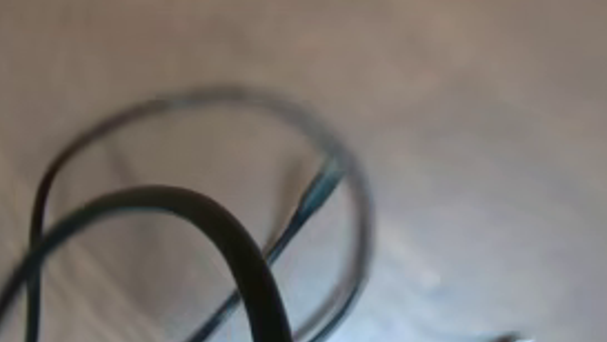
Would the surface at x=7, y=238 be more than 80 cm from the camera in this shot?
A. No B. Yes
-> A
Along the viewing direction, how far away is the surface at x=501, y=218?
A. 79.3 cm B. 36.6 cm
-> B
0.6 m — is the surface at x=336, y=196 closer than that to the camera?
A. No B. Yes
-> B
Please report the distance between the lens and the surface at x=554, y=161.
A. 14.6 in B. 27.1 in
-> A
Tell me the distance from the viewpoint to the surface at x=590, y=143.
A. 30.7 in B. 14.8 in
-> B
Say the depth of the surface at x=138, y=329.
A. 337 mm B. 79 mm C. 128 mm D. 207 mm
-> A
